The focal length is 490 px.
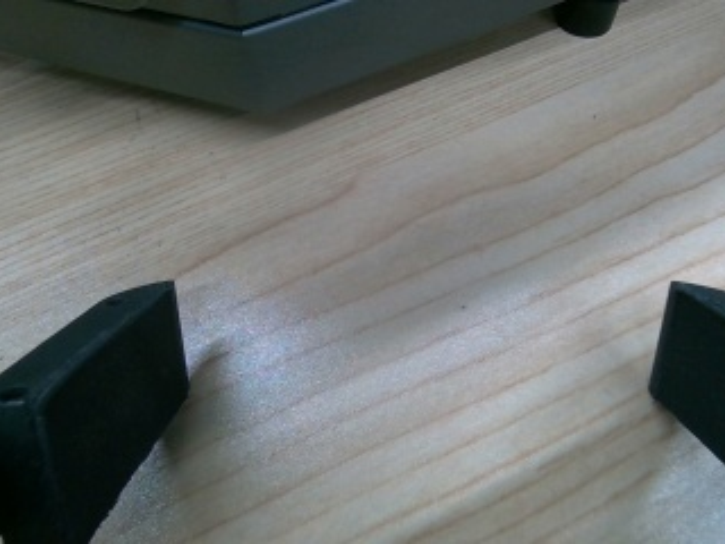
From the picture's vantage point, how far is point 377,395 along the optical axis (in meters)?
0.128

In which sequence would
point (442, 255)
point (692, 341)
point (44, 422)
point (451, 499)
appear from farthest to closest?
1. point (442, 255)
2. point (451, 499)
3. point (692, 341)
4. point (44, 422)

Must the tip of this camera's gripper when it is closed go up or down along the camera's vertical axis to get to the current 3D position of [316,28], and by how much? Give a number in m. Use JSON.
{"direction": "up", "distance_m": 0.078}

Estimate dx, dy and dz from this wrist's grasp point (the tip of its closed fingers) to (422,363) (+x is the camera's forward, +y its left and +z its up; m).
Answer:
(0.019, -0.005, -0.017)

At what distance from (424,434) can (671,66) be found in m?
0.169

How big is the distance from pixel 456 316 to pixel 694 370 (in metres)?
0.063

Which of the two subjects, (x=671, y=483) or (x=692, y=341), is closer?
(x=692, y=341)

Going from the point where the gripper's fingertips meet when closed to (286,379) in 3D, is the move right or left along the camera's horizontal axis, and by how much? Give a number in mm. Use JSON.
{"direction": "left", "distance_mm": 31}

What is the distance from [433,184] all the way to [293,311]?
62mm

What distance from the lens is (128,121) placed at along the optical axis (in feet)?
0.578

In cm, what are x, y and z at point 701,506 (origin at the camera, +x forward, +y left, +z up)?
(11.5, -8.0, -5.6)

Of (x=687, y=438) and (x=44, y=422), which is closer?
(x=44, y=422)

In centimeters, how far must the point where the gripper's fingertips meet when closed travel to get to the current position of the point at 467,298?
3.4

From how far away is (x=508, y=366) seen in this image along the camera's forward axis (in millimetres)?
132

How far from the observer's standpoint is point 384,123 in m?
0.173

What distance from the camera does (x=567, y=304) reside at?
0.140 m

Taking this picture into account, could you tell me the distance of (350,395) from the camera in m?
0.129

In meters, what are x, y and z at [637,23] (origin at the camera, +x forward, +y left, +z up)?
(0.197, -0.112, 0.101)

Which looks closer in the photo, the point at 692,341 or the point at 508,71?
the point at 692,341

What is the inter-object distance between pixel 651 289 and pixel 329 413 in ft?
0.325

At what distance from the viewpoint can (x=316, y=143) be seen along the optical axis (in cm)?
16.9

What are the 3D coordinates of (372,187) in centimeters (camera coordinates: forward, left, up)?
(16.0, -0.3, 2.8)

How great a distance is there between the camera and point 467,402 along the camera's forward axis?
0.127 metres

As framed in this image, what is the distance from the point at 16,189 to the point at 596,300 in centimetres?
18.6

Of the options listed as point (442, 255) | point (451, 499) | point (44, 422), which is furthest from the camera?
point (442, 255)

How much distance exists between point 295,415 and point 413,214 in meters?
0.070

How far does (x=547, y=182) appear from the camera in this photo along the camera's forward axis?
16.0cm
